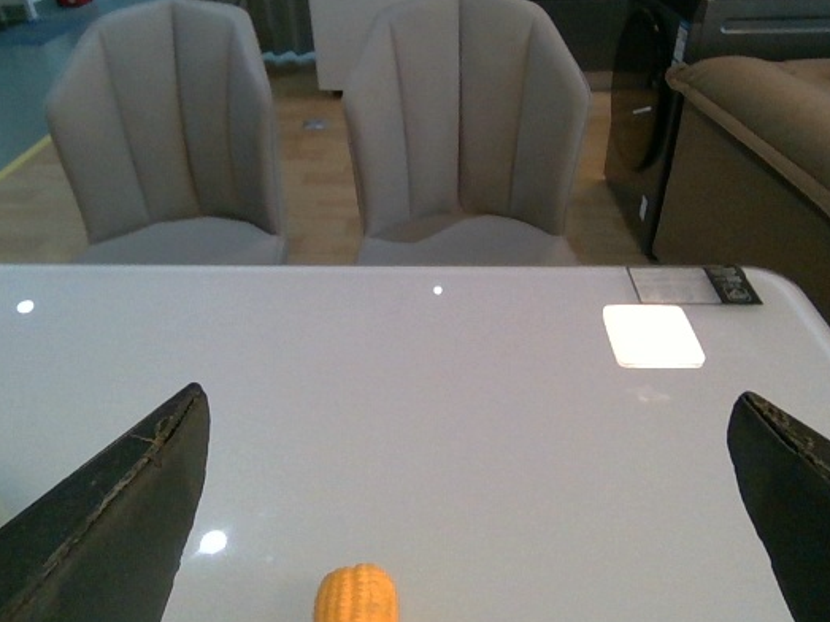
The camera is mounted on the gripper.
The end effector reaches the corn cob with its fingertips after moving 2 inches left, 11 inches down and 6 inches forward.
